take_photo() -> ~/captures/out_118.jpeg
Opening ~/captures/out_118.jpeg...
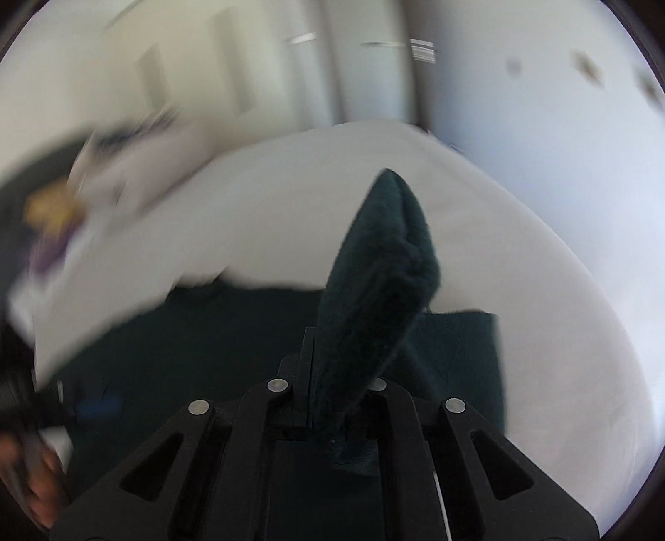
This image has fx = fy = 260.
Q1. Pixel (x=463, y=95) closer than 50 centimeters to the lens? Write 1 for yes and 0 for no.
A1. 0

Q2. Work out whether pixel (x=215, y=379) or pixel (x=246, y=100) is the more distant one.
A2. pixel (x=246, y=100)

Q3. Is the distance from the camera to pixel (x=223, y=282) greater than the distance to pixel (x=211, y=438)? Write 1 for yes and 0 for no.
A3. 1

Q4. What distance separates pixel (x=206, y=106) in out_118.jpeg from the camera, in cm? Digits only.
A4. 167.2

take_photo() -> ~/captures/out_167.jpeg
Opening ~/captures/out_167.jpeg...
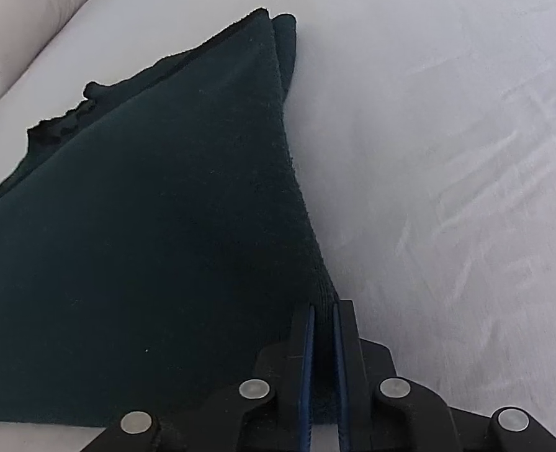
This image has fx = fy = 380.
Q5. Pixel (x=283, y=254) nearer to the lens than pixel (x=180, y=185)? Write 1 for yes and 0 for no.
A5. 1

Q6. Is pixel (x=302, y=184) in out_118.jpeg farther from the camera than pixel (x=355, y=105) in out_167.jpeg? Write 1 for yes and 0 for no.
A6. 1

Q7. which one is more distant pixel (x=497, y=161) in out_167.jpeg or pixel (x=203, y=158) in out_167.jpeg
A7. pixel (x=203, y=158) in out_167.jpeg

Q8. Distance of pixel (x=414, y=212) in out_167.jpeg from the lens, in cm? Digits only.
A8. 13.1

